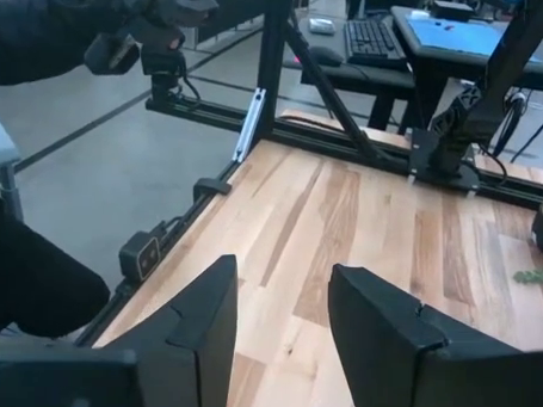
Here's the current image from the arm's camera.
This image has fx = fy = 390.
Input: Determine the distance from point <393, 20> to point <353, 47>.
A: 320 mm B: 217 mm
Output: A
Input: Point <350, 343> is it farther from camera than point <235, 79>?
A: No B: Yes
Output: A
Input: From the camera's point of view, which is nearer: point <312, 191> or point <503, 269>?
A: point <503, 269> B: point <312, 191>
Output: A
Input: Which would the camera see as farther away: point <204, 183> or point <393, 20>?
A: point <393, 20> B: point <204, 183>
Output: A
